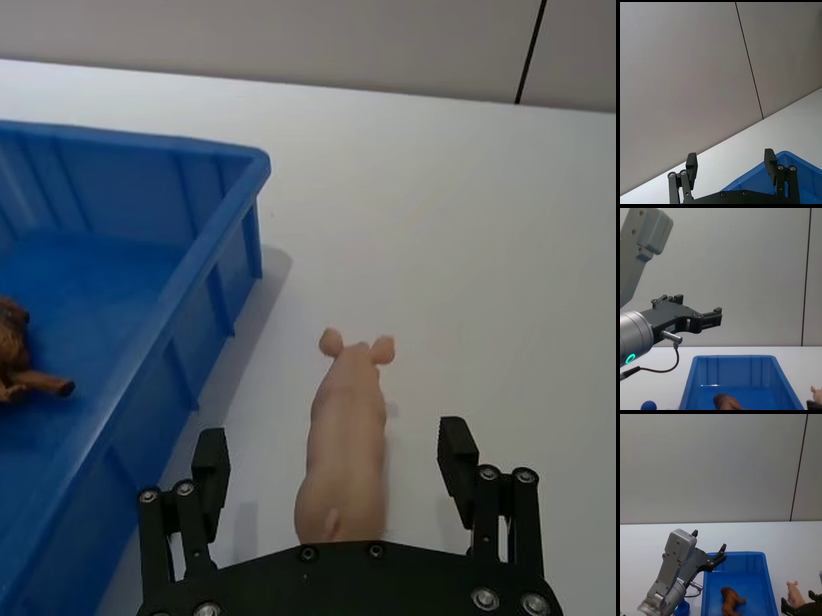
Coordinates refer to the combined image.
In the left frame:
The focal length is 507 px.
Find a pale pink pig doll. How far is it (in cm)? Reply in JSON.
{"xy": [347, 435], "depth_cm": 17.2}
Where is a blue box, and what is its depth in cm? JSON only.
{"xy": [103, 136], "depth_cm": 27.4}
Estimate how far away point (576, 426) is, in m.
0.234
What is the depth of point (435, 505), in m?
0.208
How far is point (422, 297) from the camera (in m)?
0.294
